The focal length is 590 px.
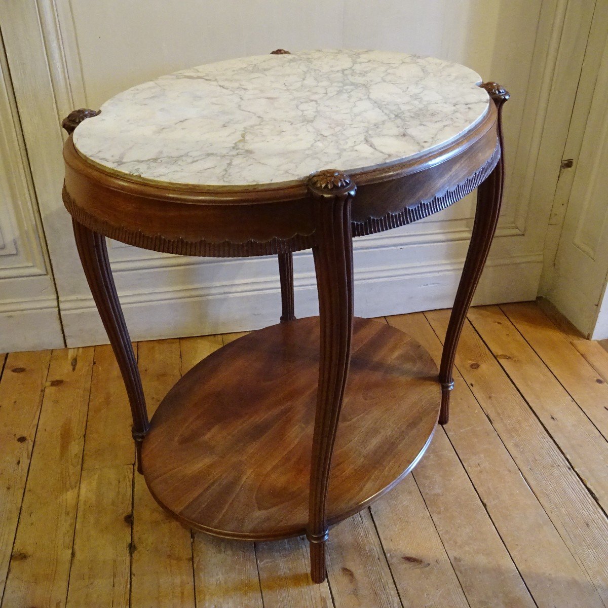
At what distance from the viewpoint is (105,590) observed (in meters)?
1.12

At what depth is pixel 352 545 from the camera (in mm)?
1189

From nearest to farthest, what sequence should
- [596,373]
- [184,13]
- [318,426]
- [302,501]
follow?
[318,426] < [302,501] < [184,13] < [596,373]

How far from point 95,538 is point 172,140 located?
83 cm

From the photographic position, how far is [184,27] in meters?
1.36

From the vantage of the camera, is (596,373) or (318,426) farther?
(596,373)

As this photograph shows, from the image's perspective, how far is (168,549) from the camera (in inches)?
46.7

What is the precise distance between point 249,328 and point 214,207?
3.49 feet

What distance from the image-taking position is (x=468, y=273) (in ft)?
4.00

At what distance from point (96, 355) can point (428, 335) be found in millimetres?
973

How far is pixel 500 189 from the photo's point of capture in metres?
1.12

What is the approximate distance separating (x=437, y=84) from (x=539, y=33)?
0.63 meters

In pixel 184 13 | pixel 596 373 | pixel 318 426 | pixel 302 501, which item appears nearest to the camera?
pixel 318 426

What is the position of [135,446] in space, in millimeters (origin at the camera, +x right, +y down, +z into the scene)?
(-404, 341, 1415)

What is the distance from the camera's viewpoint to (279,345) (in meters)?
1.50

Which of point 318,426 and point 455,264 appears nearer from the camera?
point 318,426

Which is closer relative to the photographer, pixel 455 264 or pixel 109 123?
pixel 109 123

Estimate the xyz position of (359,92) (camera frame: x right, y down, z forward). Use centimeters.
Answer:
(10, -37, 103)

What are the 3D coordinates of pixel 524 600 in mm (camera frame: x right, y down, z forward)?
(404, 542, 1084)

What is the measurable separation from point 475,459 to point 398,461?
0.89 ft

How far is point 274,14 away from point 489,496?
1.19 meters

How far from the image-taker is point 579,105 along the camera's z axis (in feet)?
5.24

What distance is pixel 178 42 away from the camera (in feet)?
4.51
